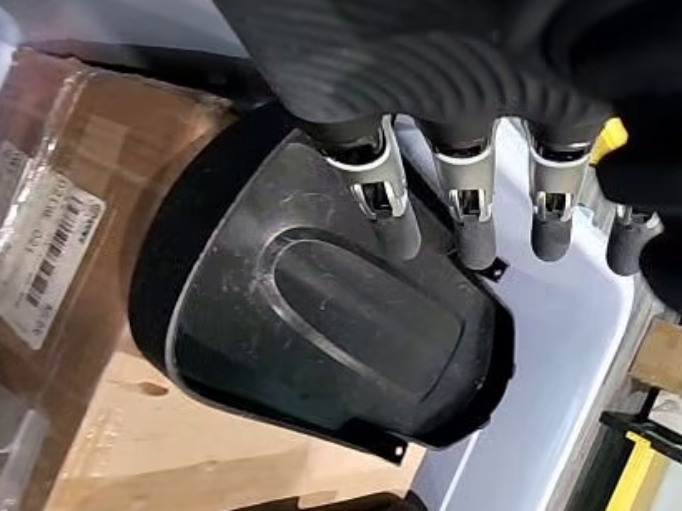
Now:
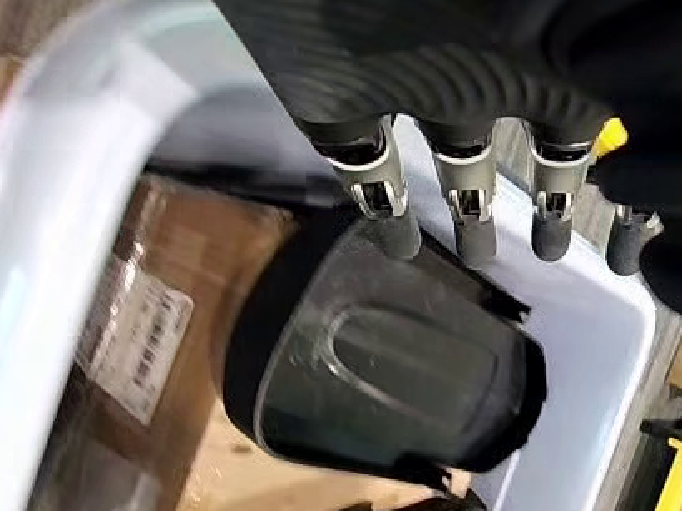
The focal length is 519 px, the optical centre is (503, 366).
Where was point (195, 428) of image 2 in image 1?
[96, 357]
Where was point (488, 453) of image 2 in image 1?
[447, 428]
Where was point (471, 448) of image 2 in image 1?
[430, 421]
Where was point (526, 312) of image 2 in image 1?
[501, 271]
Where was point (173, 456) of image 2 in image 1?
[67, 389]
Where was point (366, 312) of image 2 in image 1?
[318, 244]
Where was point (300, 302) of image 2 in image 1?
[231, 204]
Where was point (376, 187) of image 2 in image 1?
on the gripper
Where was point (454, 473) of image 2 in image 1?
[410, 443]
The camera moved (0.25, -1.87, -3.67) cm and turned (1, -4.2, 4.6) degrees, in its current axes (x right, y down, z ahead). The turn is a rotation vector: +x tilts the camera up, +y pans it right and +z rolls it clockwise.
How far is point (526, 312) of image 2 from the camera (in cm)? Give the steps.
Match in image 1: (501, 271)
Lens distortion: small
Without the rotation = (501, 271) rotated by (-1, 4.2, -4.6) degrees = (532, 279)
Parallax in y = 279 - 312 = -33 px
Pixels from centre = 279 - 366 = -87 px
Depth = (focal length · move down - pixels from centre · move ahead) / parallax = (519 · (-1.87) - (-87) · (-3.67)) / (-33) = (-970.53 - 319.29) / (-33) = -1289.82 / (-33) = 39.1 cm
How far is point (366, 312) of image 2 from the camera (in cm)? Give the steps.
Match in image 1: (318, 244)
Lens distortion: small
Without the rotation = (318, 244) rotated by (-1, 4.2, -4.6) degrees = (352, 270)
Parallax in y = 270 - 312 = -42 px
Pixels from centre = 270 - 366 = -96 px
Depth = (focal length · move down - pixels from centre · move ahead) / parallax = (519 · (-1.87) - (-96) · (-3.67)) / (-42) = (-970.53 - 352.32) / (-42) = -1322.85 / (-42) = 31.5 cm
